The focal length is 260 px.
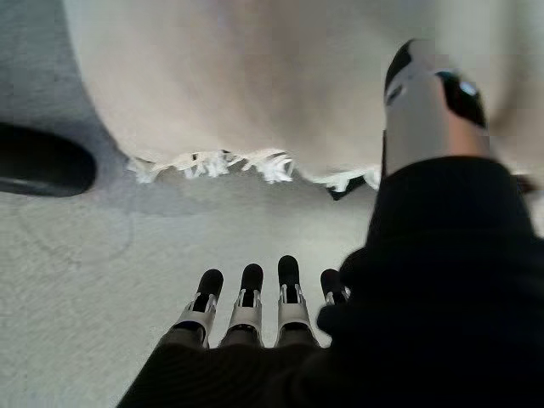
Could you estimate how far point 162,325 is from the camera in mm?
322

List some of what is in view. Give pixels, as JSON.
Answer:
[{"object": "cushion", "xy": [254, 77]}]
